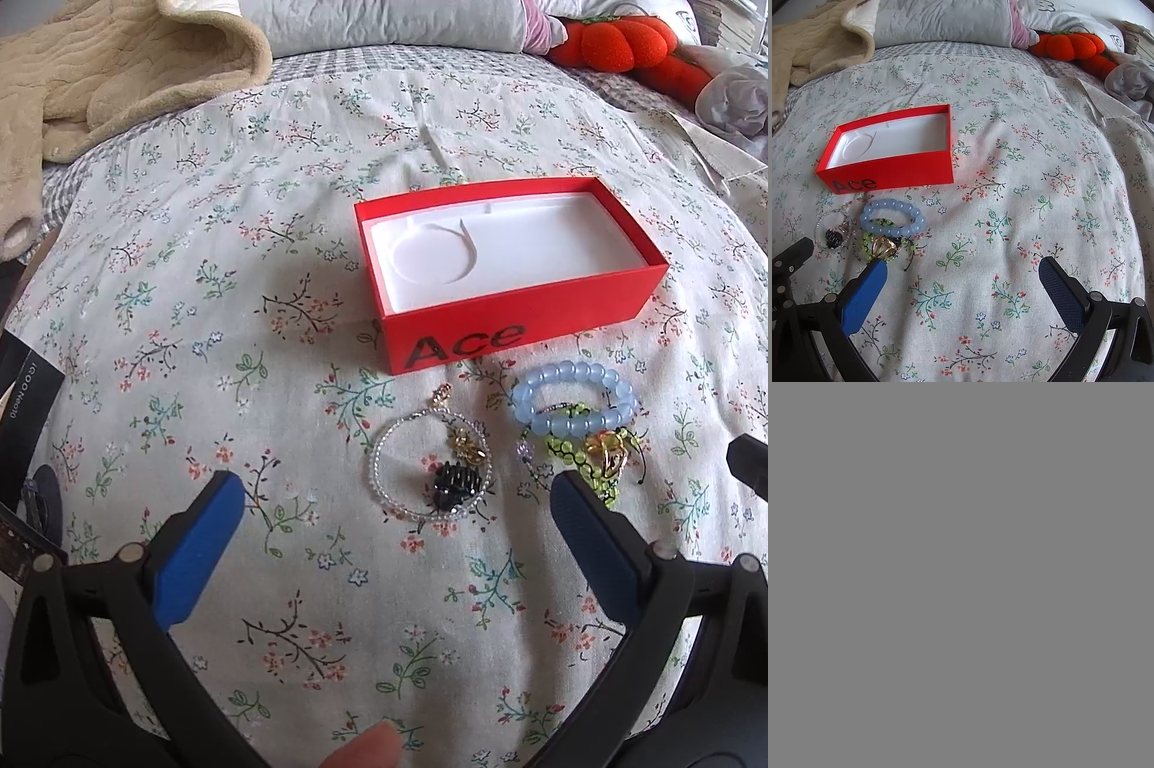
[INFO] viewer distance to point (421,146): 32.8 cm
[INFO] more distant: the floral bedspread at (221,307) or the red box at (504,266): the floral bedspread
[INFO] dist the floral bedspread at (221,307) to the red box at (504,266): 18.8 cm
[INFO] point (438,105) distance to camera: 34.9 cm
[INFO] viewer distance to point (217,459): 19.2 cm
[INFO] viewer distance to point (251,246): 26.4 cm
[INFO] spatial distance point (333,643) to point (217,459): 11.9 cm
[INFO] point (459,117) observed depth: 35.2 cm
